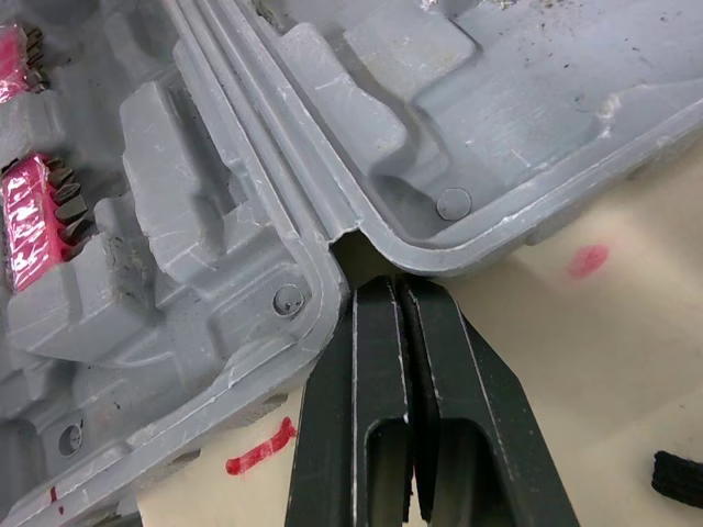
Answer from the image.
how far away is the spot at x=659, y=215 from the camera in this shot
Measure in centimeters. Return JSON.

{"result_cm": 8.7}

Report the depth value at the spot at x=176, y=96. Measure in centimeters. Return JSON.

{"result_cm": 13.5}

depth of the spot at x=571, y=295
Measure in centimeters. Return JSON.

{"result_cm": 8.9}

what depth is the spot at x=656, y=443 at
Measure in centimeters. Return JSON.

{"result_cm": 7.7}

For this image, determine the depth of the spot at x=200, y=179. Measure in centimeters. Return JSON.

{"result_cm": 11.3}

I'd like the distance from the camera to the spot at x=629, y=64. Measure in centimeters. Return JSON.

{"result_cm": 9.7}

Quick one: depth of the spot at x=103, y=257 (centimeters)? Return JSON.

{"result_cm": 11.2}

